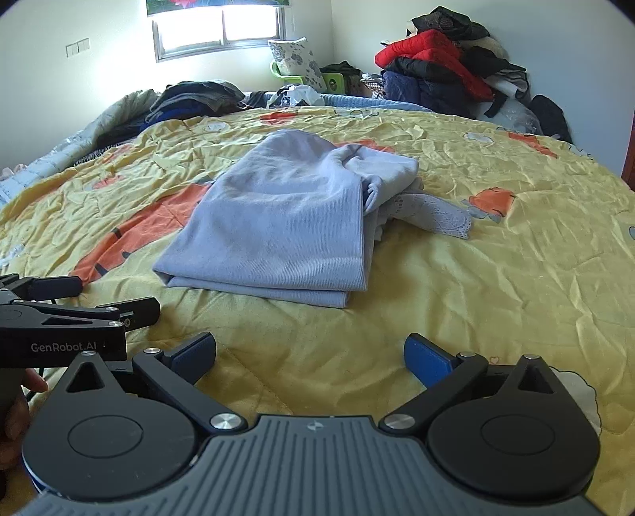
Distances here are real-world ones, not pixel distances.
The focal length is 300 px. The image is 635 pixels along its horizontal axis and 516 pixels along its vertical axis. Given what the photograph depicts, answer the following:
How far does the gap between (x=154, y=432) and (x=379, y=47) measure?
107.85 inches

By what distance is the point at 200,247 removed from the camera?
19.3cm

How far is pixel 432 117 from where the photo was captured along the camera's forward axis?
23.11 inches

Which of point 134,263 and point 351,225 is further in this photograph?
point 134,263

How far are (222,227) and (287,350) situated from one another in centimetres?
10.4

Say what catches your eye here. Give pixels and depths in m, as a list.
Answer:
- pale blue knit garment [286, 222]: 0.198 m
- pillow [294, 60]: 1.813 m
- yellow carrot-print bedspread [516, 258]: 0.191 m

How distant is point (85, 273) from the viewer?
214mm

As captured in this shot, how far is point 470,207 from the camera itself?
253 millimetres

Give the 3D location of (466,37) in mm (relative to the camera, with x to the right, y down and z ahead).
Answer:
(852, -1268, 1107)

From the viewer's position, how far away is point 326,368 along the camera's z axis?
140 millimetres

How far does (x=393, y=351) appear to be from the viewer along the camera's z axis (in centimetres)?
14.4

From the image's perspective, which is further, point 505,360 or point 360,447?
point 505,360

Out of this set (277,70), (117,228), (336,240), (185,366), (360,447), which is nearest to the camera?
(360,447)

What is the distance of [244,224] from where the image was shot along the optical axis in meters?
0.20

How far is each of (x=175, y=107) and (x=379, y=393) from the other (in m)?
0.87

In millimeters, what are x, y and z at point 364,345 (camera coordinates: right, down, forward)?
(27, 41, 148)

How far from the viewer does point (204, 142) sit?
48.8 centimetres

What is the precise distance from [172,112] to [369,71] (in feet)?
7.06
